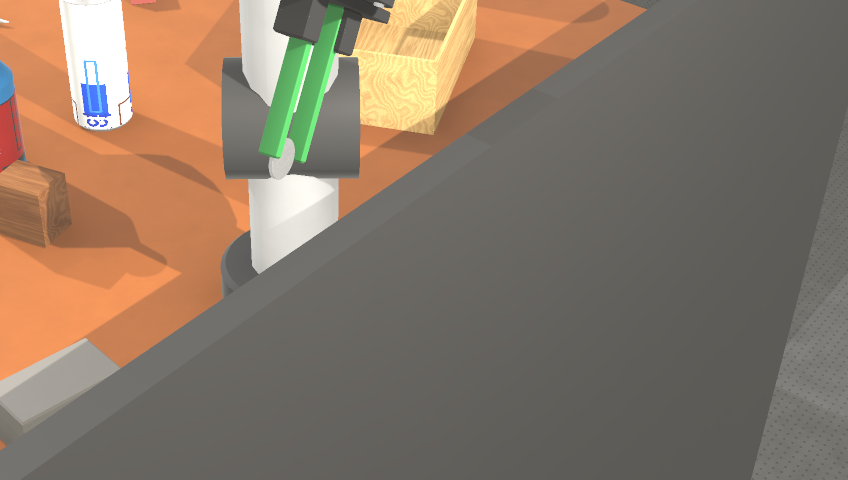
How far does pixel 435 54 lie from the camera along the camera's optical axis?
1373 millimetres

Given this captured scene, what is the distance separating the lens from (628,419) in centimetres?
120.4

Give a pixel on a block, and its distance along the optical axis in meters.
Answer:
(33, 203), 1.060 meters

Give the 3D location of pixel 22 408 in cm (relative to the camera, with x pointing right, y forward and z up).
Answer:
(-26.2, 87.4, -11.0)

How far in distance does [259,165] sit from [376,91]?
328 millimetres

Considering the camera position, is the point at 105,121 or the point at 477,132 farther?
the point at 105,121

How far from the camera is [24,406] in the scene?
2.872ft

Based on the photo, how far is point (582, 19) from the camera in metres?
1.458

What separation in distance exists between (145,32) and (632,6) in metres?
0.532

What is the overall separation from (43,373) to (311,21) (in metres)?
0.421

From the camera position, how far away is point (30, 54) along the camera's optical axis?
134.6cm

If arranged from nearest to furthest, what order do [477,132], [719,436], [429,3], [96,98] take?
[477,132] → [96,98] → [429,3] → [719,436]

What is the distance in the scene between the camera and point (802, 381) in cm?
228.7

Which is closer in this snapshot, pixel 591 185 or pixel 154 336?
pixel 591 185

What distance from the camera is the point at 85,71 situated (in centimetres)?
119.2

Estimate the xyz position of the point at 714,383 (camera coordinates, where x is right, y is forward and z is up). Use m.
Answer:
(0.303, 1.397, -0.150)

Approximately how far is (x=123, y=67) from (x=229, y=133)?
1.114 feet

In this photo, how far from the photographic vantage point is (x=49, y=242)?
1.086 m
